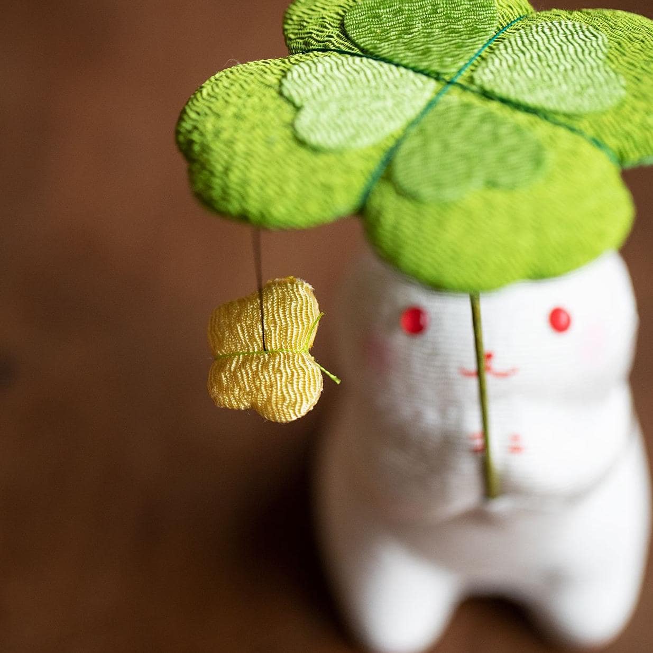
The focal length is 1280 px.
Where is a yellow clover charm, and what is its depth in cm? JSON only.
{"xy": [271, 364], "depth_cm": 16.7}
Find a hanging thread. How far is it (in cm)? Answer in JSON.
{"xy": [259, 280], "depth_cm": 16.3}
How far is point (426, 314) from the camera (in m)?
0.18
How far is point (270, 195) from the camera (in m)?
0.14
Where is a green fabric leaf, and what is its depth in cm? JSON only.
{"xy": [507, 217], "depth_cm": 13.6}
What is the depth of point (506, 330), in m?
0.18
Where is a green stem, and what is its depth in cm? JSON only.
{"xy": [483, 398], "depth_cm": 17.7}
